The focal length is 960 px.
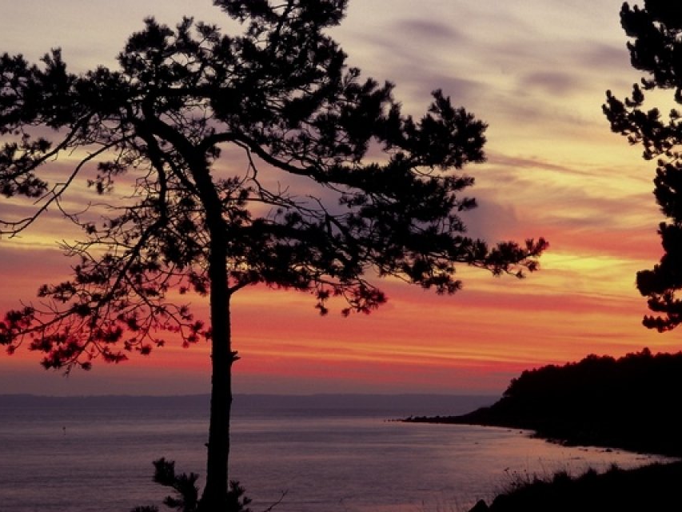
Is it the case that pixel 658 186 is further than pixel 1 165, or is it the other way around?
pixel 658 186

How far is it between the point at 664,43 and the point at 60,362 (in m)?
18.7

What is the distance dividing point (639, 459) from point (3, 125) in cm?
4613

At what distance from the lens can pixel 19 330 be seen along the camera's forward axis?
43.9ft

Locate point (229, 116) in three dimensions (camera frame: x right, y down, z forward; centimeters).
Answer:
(-157, -197, 1347)

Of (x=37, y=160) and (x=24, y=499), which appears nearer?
(x=37, y=160)

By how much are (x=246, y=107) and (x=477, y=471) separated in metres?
51.3

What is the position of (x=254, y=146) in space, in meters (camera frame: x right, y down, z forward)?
(-1.23, -1.56, 13.57)

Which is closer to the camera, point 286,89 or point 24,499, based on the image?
point 286,89

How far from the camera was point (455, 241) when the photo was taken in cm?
1400

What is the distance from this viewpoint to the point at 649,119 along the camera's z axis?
86.9 feet

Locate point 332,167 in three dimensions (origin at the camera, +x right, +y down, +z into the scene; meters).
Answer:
(-0.13, -1.26, 13.71)

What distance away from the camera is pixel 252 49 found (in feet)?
42.6

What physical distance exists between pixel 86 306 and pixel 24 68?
11.1 ft

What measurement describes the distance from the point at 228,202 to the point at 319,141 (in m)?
1.65

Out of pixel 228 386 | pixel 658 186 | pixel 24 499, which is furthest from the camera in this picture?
pixel 24 499

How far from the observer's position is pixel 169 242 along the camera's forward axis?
13.8m

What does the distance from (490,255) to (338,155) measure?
268cm

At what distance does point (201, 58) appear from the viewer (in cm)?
1314

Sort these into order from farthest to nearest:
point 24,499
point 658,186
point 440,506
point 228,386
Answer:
1. point 24,499
2. point 440,506
3. point 658,186
4. point 228,386

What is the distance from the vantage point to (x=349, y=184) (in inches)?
536

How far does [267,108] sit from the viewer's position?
13563 millimetres

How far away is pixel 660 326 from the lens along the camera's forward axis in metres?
26.9
